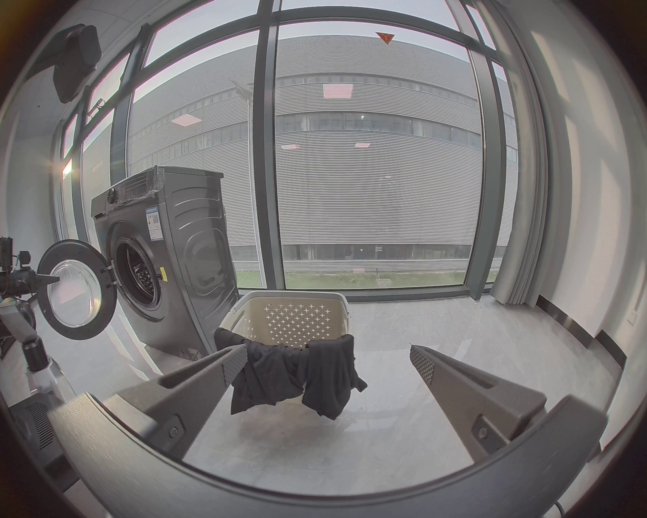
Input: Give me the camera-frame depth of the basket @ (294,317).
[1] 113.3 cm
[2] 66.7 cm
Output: 2
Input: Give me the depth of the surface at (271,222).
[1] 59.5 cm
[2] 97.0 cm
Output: 2
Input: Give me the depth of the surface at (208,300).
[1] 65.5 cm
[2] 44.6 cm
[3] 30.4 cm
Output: 1
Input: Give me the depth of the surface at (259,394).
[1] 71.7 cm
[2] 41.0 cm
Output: 2
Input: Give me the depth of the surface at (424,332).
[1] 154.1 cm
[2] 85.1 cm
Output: 2
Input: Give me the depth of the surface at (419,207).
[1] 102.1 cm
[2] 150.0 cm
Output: 1
